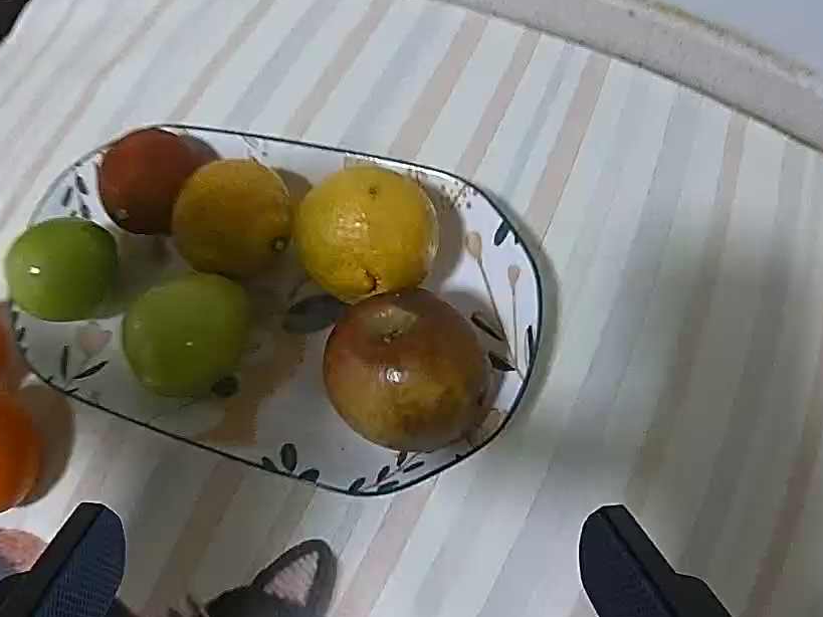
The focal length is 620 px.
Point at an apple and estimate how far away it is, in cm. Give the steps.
Pixel: (406, 363)
Edge pixels: (379, 294), (431, 450)
Span in pixels = sqrt((431 - 379)**2 + (450 - 294)**2) = 164 px
True span ~ 6.3 cm
Distance = focal length * true span / span in pixels = 620 * 6.3 / 164 = 23.8 cm
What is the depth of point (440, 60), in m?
0.35
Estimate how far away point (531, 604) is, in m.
0.25
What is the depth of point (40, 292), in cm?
27.1
